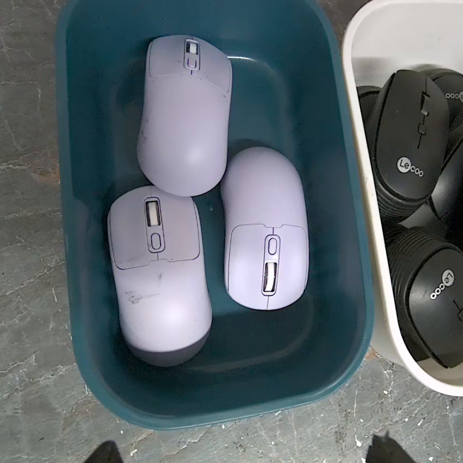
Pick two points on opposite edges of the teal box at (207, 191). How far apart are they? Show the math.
True size ~ 16.6 cm
Opposite edges: (62, 202), (359, 181)
Apparent size = sqrt((359 - 62)**2 + (202 - 181)**2) = 298 px
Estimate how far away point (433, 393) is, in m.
0.286
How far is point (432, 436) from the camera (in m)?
0.281
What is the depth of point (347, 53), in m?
0.231
